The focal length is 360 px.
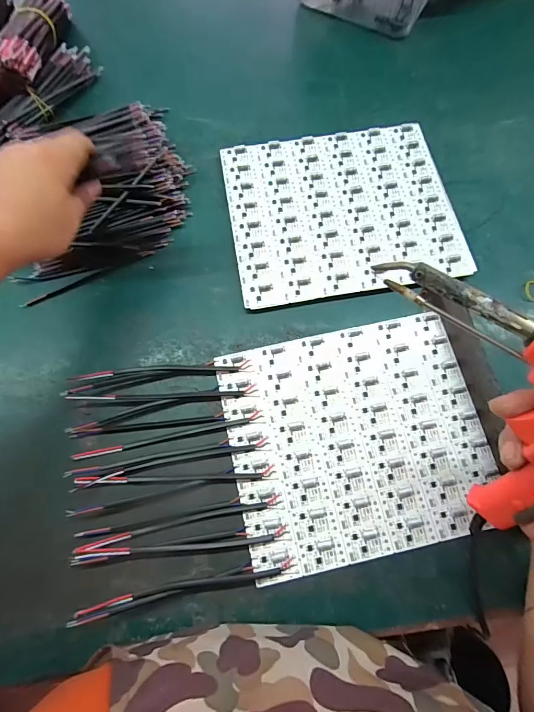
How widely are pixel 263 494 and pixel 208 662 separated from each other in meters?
0.12

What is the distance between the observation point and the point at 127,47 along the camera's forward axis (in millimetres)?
496

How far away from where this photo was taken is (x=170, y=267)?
39.7 centimetres

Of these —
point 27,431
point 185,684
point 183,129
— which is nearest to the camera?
point 185,684

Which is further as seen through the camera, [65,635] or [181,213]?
[181,213]

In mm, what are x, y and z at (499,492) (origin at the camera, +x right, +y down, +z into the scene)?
(166, 97, 260)

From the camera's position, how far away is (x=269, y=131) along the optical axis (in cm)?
44.7

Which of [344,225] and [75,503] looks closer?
[75,503]

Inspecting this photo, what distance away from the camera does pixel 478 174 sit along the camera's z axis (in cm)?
43.8

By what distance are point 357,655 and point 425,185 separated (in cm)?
45.0

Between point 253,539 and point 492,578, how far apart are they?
196 millimetres

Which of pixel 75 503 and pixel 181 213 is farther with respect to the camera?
pixel 181 213

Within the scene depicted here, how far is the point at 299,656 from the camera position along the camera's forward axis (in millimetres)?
244

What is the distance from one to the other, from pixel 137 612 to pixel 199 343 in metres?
0.24

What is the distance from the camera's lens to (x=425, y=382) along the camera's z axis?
35.3 cm

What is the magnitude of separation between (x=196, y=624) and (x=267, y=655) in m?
0.08

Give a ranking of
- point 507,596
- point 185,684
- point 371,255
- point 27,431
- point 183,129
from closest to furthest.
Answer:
1. point 185,684
2. point 507,596
3. point 27,431
4. point 371,255
5. point 183,129

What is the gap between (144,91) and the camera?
1.549 ft

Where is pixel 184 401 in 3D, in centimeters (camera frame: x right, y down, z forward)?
(-7.9, 4.4, 35.0)

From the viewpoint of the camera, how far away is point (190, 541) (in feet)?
1.02

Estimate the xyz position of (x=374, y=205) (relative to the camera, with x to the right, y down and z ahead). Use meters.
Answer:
(0.120, -0.168, 0.406)

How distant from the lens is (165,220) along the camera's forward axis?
0.40m

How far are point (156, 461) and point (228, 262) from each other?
21.4 cm
